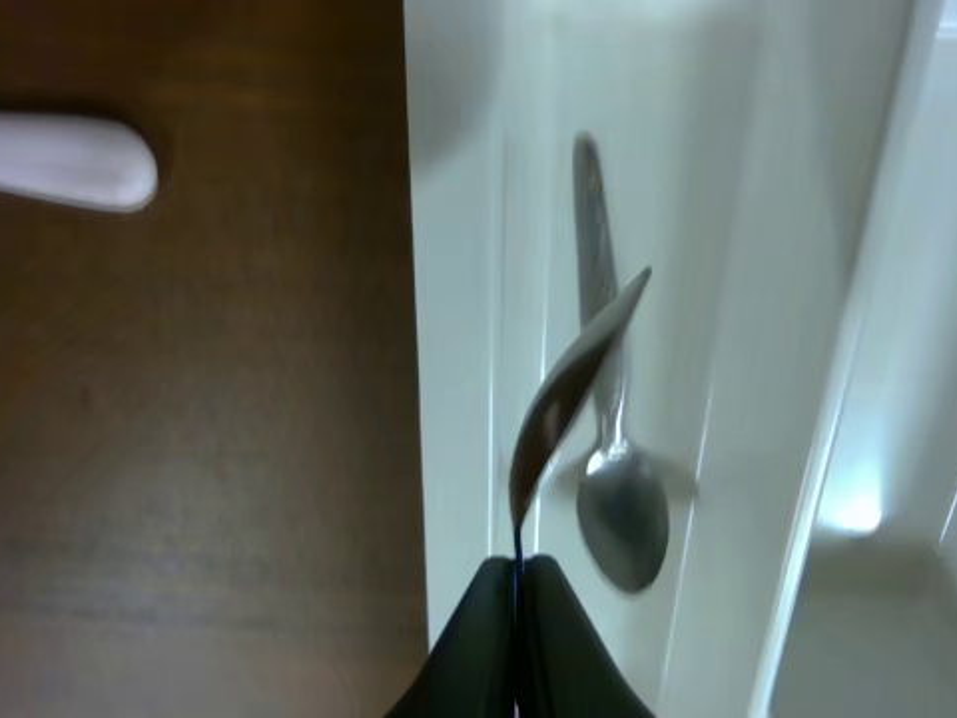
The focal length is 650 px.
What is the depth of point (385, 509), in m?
0.219
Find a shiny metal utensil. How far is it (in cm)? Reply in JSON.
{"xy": [625, 519], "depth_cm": 21.4}
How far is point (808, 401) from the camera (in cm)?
19.8
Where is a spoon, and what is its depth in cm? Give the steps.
Pixel: (56, 158)
Opposite edges: (15, 192), (26, 115)
Apparent size = √((26 − 15)² + (192 − 115)²) = 78 px
Real size ≈ 2.2 cm
Distance from the camera = focal length × real size ÷ apparent size = 650 × 2.2 ÷ 78 = 18.3 cm
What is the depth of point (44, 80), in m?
0.168
